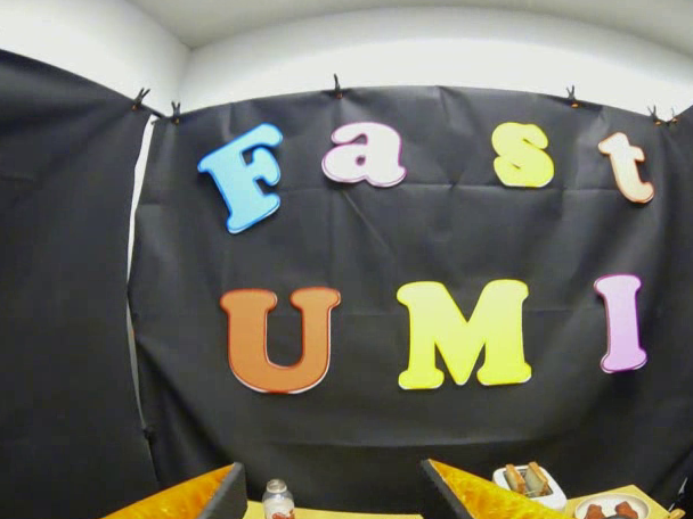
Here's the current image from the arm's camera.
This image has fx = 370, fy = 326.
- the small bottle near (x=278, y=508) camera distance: 476 millimetres
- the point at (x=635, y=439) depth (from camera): 617 millimetres
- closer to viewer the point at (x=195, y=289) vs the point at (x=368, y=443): the point at (x=368, y=443)
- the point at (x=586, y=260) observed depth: 778 millimetres
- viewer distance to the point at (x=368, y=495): 682 millimetres
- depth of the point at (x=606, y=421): 669 millimetres
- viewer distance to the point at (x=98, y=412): 687 millimetres
